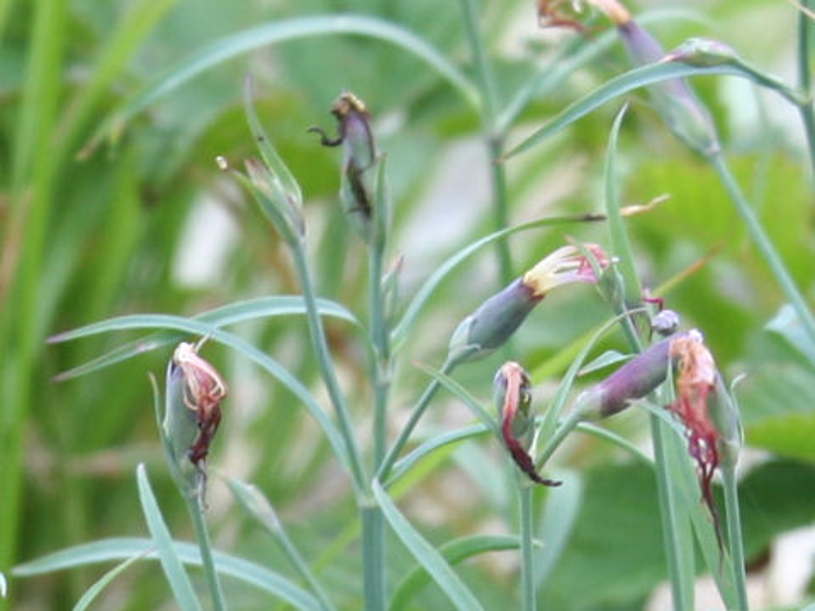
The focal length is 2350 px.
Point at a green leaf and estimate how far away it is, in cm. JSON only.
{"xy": [287, 34], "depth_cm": 47.8}
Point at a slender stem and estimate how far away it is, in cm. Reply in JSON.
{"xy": [328, 365], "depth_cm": 35.0}
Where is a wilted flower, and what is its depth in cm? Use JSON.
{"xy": [696, 406], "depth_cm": 30.9}
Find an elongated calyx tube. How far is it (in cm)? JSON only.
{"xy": [522, 301], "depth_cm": 34.6}
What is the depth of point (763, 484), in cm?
55.1
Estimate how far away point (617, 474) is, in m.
0.588
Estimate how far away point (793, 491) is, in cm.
55.3
